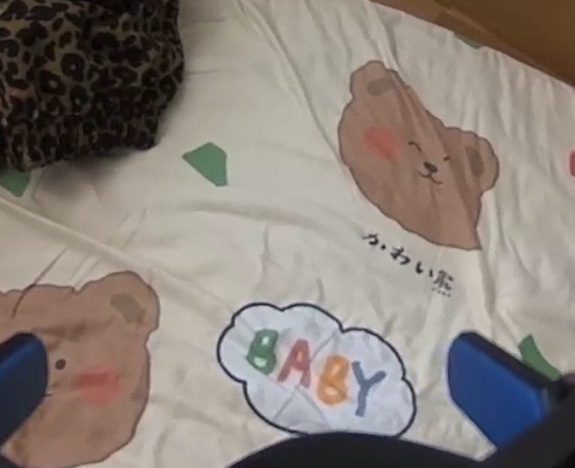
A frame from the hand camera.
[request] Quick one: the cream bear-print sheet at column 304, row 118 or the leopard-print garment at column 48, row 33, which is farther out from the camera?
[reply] The cream bear-print sheet, I'd say.
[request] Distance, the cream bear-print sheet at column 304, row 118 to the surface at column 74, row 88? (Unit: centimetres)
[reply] Estimated: 25.6 centimetres.
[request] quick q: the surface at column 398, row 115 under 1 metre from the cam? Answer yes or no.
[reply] yes
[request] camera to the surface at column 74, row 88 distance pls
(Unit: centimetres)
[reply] The surface at column 74, row 88 sits about 54.7 centimetres away.
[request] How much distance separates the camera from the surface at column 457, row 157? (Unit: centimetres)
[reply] About 69.4 centimetres.
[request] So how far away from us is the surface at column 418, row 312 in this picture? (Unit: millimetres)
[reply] About 607 millimetres from the camera.
